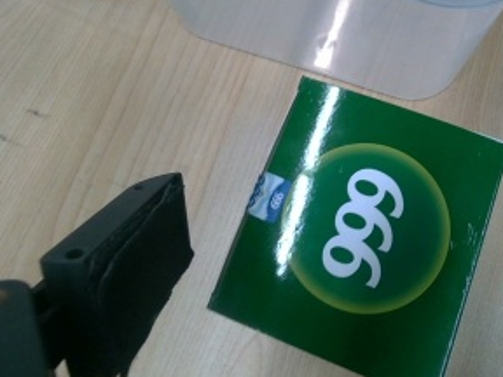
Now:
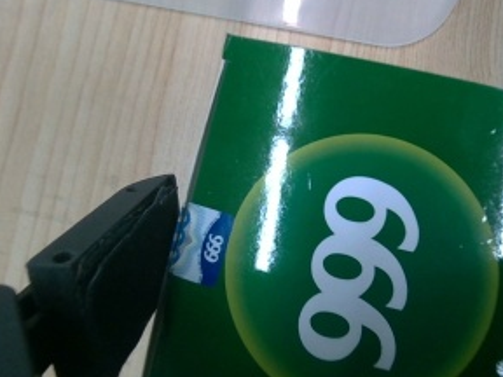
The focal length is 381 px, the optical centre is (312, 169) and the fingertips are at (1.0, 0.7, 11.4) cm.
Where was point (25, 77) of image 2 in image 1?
[133, 86]
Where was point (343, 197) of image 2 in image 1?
[360, 179]
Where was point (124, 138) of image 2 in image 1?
[198, 140]
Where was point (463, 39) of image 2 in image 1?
[461, 100]
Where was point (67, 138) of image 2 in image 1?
[156, 134]
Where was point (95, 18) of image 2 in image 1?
[191, 51]
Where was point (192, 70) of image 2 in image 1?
[256, 97]
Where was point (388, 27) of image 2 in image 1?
[405, 84]
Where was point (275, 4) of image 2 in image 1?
[323, 58]
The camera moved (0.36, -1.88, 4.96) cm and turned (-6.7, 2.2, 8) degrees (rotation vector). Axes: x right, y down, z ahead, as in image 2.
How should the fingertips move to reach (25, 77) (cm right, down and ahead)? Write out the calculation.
In image 1: (133, 86)
Lens distortion: small
Corrected for the turn = (133, 86) rotated by (6.7, -2.2, -8) degrees = (96, 64)
Disparity in x = 96 − 25 = 71 px
Pixels from centre = 96 − 312 = -216 px
Depth = (focal length × move right − pixels from centre × move ahead) ÷ disparity = (381 × 0.36 − (-216) × 4.96) ÷ 71 = (137.16 − (-1071.36)) ÷ 71 = 1208.52 ÷ 71 = 17.0 cm
Right of the camera ≈ -13.0 cm
Down from the camera ≈ -4.2 cm
From the fingertips = (right, down, depth) − fingertips = (-13.0, -4.2, 17.0) − (1.0, 0.7, 11.4) = (-14.0, -4.9, 5.6) cm
Between the fingers? no
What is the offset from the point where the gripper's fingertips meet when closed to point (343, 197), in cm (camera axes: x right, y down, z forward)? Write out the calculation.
In image 1: (360, 179)
Lens distortion: small
Corrected for the turn = (360, 179) rotated by (6.7, -2.2, -8) degrees = (343, 129)
Disparity in y = 129 − 197 = -68 px
Pixels from centre = 129 − 169 = -40 px
Depth = (focal length × move down − pixels from centre × move ahead) ÷ disparity = (381 × (-1.88) − (-40) × 4.96) ÷ (-68) = (-716.28 − (-198.4)) ÷ (-68) = -517.88 ÷ (-68) = 7.6 cm
Right of the camera = (x − centre x) × depth ÷ focal length = (343 − 312) × 7.6 ÷ 381 = 0.6 cm
Down from the camera = (y − centre y) × depth ÷ focal length = (197 − 169) × 7.6 ÷ 381 = 0.6 cm
From the fingertips = (right, down, depth) − fingertips = (0.6, 0.6, 7.6) − (1.0, 0.7, 11.4) = (-0.4, -0.1, -3.8) cm
Between the fingers? maybe
